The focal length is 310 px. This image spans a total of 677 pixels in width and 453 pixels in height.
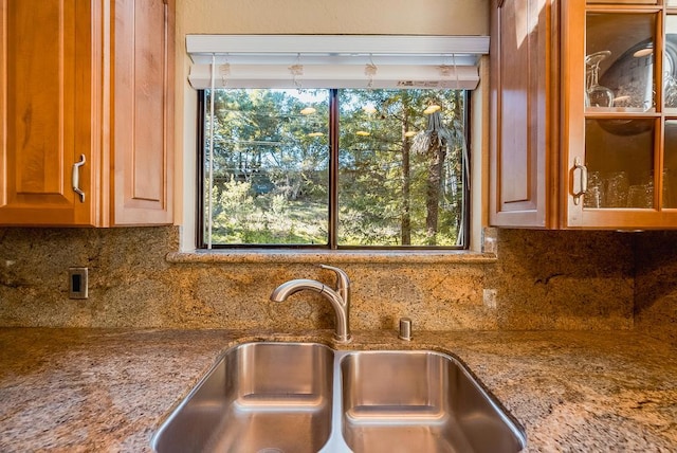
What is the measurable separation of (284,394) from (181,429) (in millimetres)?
386

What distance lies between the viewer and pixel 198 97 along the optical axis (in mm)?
1309

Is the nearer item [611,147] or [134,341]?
[611,147]

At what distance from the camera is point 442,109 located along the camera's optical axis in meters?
1.32

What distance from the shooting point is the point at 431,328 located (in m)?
1.13

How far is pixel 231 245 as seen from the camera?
132 cm

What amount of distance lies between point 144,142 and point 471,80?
1.16m

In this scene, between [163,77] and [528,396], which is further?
[163,77]

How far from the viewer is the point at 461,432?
2.90 feet

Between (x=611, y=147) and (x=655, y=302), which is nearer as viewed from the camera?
(x=611, y=147)

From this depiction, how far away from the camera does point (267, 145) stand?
1.33 m

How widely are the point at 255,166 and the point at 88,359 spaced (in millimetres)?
848

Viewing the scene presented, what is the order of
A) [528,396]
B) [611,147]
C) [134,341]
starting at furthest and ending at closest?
[134,341], [611,147], [528,396]

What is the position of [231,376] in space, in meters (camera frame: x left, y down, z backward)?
(0.34, 0.47, -0.99)

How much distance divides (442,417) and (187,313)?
93 centimetres

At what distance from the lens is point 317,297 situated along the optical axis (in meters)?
1.14

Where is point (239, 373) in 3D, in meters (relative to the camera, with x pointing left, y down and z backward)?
(0.32, 0.48, -1.02)

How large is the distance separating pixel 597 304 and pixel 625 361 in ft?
0.99

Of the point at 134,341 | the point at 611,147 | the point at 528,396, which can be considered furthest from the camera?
the point at 134,341

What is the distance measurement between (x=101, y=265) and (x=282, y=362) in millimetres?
750

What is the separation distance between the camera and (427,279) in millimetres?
1138

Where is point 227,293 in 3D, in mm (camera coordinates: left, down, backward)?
(405, 246, -1143)

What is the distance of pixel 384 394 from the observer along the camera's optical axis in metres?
1.00
